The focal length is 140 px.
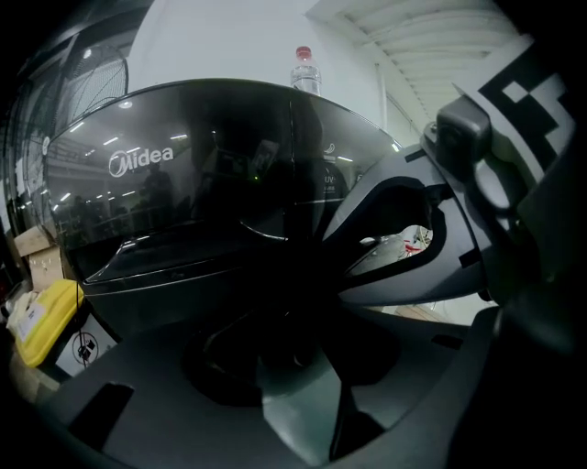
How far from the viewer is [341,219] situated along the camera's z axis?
4.50 inches

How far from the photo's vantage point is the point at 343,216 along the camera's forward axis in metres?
0.114

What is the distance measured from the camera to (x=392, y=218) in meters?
0.119

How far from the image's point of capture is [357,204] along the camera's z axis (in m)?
0.106

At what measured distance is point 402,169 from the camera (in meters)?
0.079

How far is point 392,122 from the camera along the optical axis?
1.498 meters

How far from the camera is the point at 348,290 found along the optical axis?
9.3 cm
